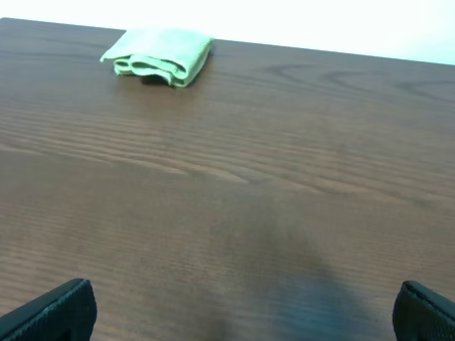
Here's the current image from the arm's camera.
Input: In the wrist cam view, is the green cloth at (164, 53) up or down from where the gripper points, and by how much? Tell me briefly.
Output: 3.5 cm up.
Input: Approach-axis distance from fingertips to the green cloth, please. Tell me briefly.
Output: Around 38.8 cm to go.
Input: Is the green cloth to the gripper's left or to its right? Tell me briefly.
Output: Looks like left.
